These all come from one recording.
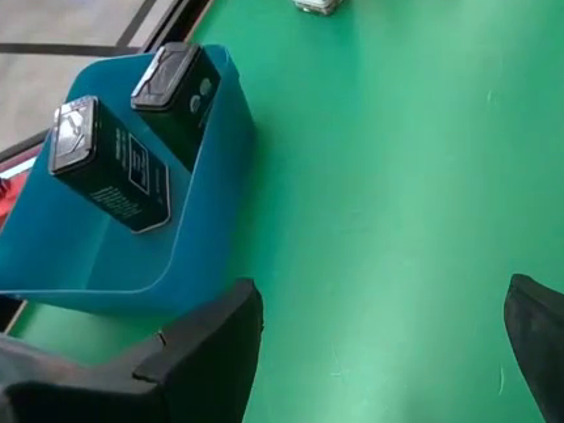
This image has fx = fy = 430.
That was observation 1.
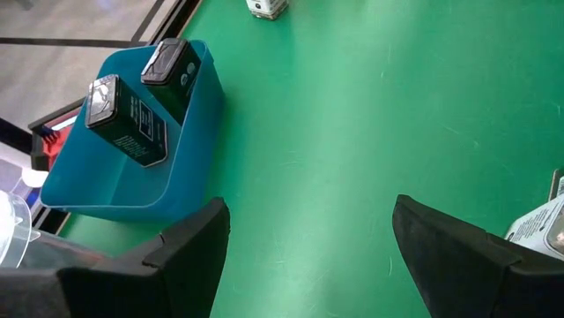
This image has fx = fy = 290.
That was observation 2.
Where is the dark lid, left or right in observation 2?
left
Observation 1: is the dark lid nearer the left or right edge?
left
